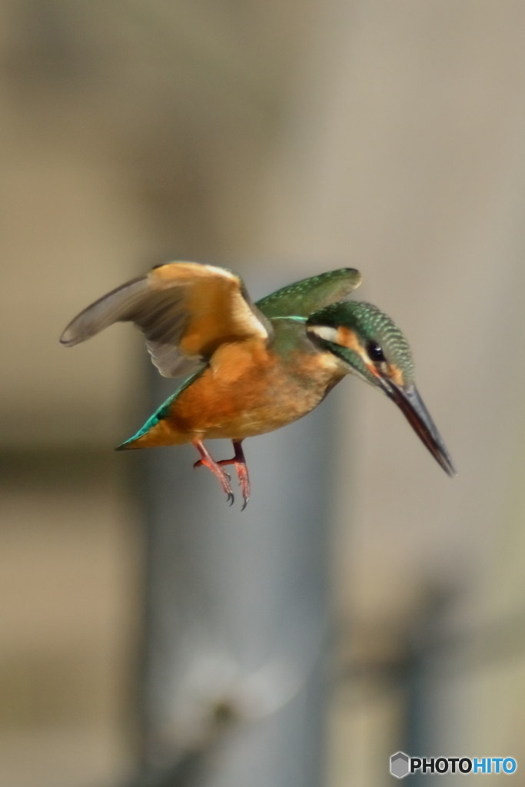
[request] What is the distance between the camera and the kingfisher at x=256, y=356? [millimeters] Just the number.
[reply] 413
